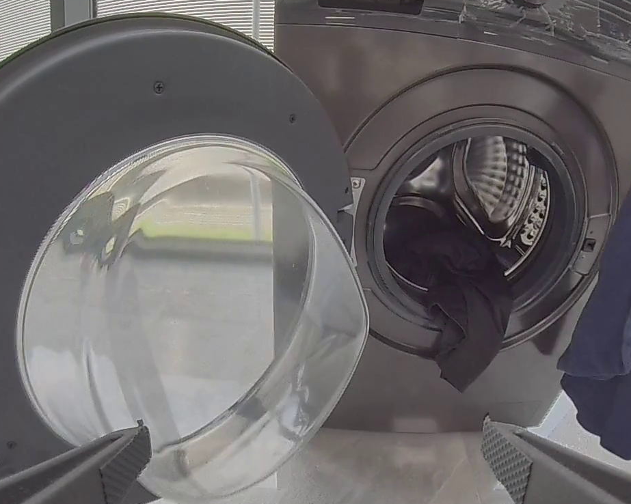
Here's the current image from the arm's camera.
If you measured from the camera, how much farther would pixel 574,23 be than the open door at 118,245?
10.7 cm.
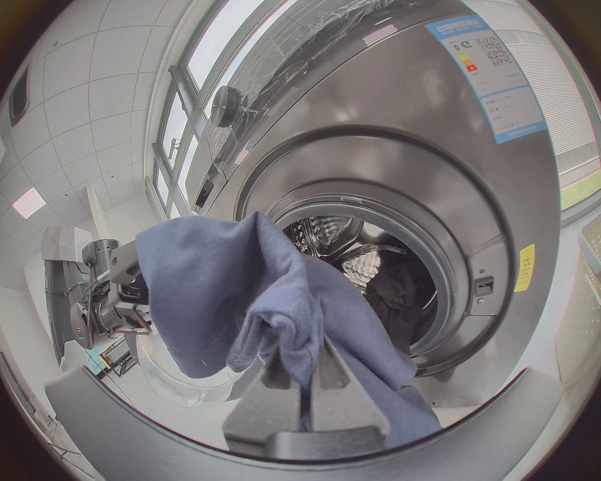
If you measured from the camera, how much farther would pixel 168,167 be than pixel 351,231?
160.9 cm.
